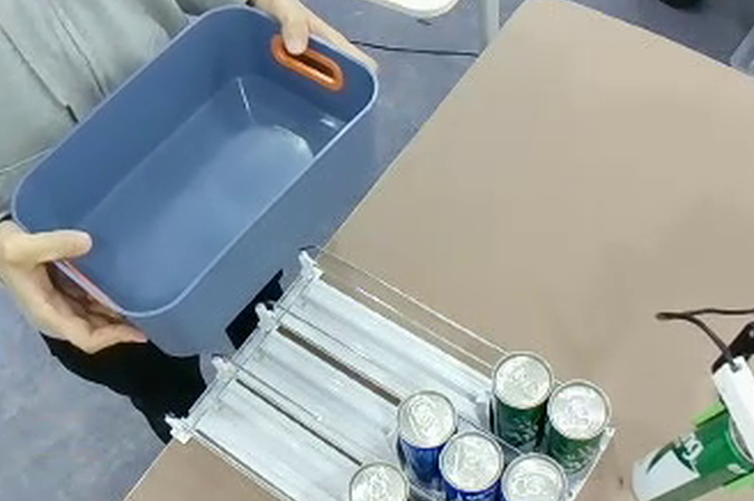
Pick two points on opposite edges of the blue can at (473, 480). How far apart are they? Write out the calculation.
Actual size: about 4.6 cm
Edges: (442, 480), (499, 480)
Apparent size = 499 - 442 = 57 px
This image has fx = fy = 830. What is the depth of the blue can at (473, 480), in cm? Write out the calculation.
Distance = focal length * actual size / apparent size = 830 * 4.6 / 57 = 67.0 cm
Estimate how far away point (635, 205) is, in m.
0.904
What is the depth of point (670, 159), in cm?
92.5
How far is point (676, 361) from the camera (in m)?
0.812
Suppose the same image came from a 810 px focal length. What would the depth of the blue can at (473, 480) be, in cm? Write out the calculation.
Distance = focal length * actual size / apparent size = 810 * 4.6 / 57 = 65.4 cm
